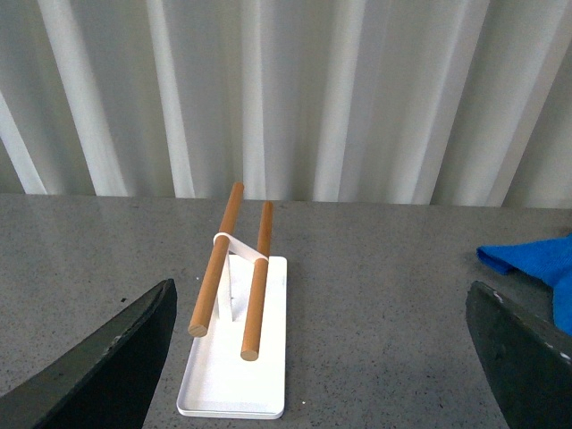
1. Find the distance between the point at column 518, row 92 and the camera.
around 58.9 cm
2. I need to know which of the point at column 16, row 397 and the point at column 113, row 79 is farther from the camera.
the point at column 113, row 79
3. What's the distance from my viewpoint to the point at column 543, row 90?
around 58.6 cm
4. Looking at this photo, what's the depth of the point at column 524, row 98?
around 58.8 cm
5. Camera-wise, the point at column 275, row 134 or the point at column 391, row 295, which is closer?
the point at column 391, row 295
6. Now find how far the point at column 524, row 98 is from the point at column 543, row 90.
around 3.4 cm
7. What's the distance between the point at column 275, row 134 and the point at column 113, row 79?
around 28.4 cm
